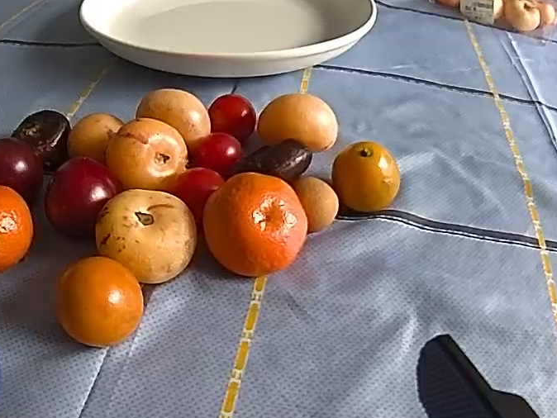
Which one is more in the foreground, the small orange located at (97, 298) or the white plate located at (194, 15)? I'd say the small orange.
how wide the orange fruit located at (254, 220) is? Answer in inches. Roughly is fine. Around 2 inches across.
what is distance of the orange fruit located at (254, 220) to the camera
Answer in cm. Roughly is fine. It's roughly 23 centimeters from the lens.
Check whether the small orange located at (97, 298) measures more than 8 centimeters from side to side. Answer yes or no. No
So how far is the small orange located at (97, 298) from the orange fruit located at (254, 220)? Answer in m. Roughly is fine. Close to 0.08 meters.
